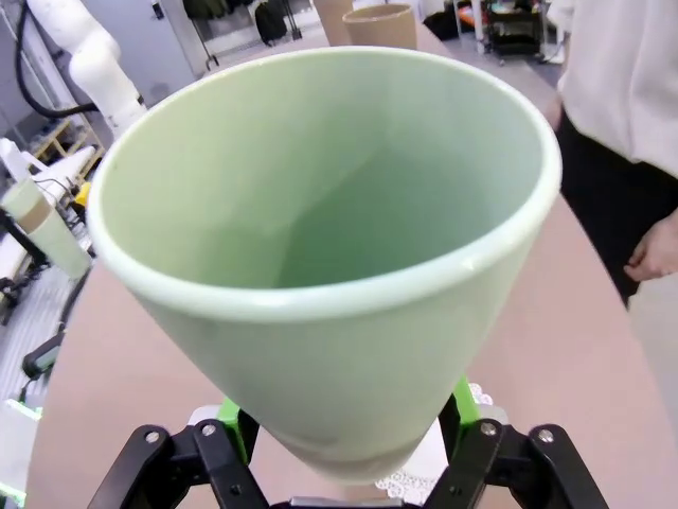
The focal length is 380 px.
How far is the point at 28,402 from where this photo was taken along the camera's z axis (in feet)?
1.555

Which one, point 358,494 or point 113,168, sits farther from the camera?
point 358,494

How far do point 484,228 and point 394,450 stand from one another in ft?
0.229

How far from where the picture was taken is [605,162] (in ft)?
1.585

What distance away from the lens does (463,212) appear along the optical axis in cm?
10.1

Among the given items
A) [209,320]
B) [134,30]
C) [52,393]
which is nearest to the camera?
[209,320]

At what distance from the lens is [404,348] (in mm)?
54

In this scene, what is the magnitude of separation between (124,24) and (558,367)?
180.82 inches

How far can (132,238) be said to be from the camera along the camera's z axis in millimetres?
71

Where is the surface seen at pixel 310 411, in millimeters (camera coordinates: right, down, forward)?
(-6, 28, 70)

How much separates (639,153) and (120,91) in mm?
1053

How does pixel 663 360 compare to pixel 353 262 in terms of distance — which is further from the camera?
pixel 663 360

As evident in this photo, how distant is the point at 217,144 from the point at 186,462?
87 mm

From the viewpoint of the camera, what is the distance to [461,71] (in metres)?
0.081

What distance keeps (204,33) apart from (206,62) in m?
0.366

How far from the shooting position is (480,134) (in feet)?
0.276

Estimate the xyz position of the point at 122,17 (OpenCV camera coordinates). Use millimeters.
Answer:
(-2326, -2641, 2979)

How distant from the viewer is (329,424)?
7.7cm

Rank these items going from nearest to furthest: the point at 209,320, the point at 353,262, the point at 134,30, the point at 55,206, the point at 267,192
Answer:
the point at 209,320 < the point at 267,192 < the point at 353,262 < the point at 55,206 < the point at 134,30

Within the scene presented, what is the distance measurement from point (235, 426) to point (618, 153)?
594 millimetres

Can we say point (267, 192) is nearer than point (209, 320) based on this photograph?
No

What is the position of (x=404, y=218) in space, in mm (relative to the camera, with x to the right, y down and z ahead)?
(20, -15, 121)

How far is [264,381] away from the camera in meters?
0.061
